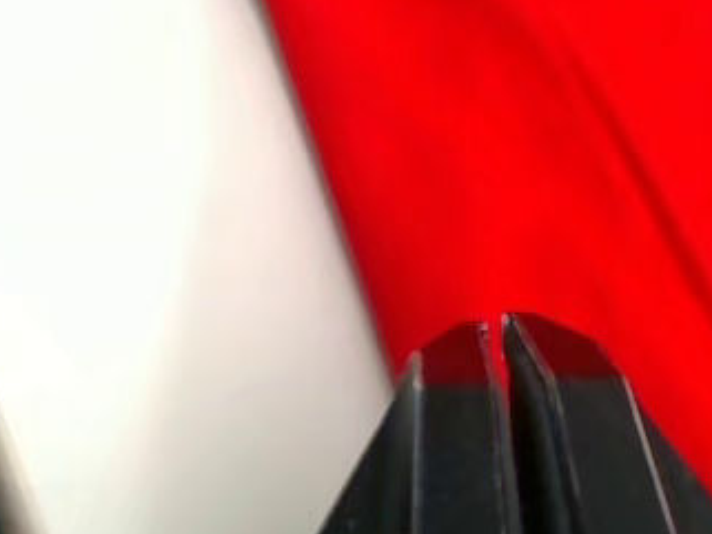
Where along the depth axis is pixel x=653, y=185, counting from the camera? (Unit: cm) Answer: Maybe 14.5 centimeters.
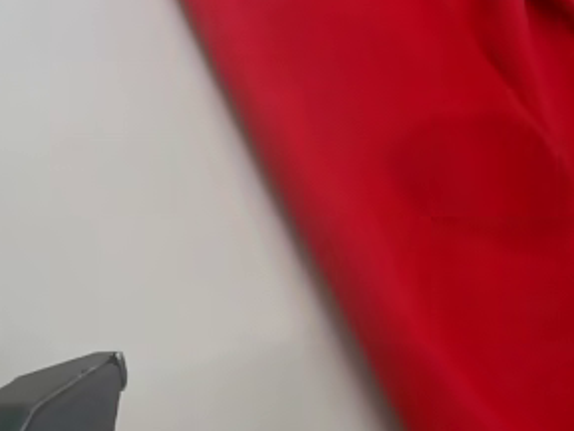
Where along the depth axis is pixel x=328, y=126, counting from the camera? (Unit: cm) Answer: Maybe 17.6 centimeters.
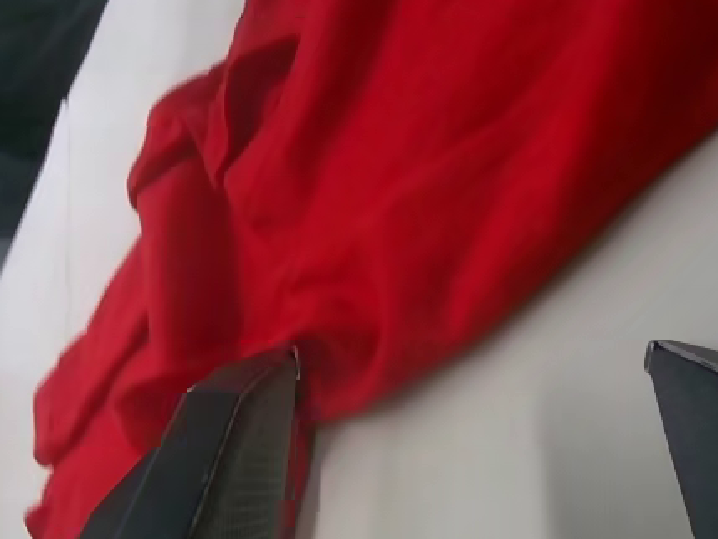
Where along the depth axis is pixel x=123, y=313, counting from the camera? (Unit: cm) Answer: Maybe 28.8 centimeters.
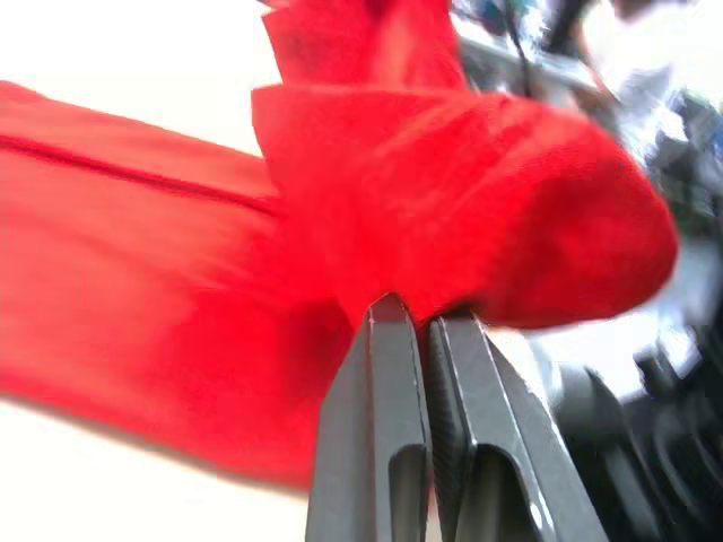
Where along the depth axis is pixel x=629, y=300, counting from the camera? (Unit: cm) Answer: Maybe 8.9 centimeters.
